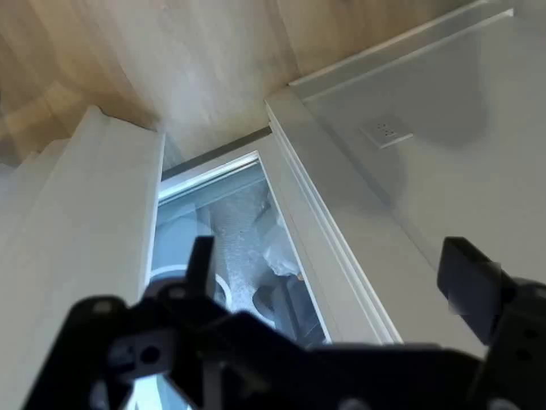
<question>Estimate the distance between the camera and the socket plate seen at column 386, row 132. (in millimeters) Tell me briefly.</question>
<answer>Somewhere near 869 millimeters.</answer>
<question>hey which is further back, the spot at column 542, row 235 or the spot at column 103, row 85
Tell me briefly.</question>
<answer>Probably the spot at column 103, row 85.</answer>
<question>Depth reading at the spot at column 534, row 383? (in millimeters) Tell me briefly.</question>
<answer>It's about 78 millimeters away.</answer>
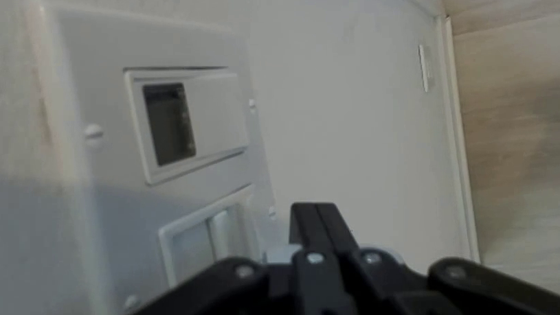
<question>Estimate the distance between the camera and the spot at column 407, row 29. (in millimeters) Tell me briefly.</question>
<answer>Somewhere near 705 millimeters.</answer>
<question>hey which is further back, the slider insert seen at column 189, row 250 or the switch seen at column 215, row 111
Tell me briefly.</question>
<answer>Probably the switch.</answer>
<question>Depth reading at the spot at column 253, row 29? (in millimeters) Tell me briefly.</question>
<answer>It's about 235 millimeters away.</answer>
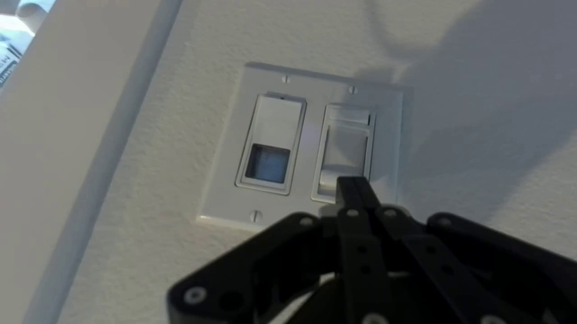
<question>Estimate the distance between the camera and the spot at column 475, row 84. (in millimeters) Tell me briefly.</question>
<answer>Somewhere near 236 millimeters.</answer>
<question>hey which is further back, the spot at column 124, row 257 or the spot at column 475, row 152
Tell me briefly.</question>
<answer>Probably the spot at column 475, row 152.</answer>
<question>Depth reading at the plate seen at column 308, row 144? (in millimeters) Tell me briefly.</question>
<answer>It's about 207 millimeters away.</answer>
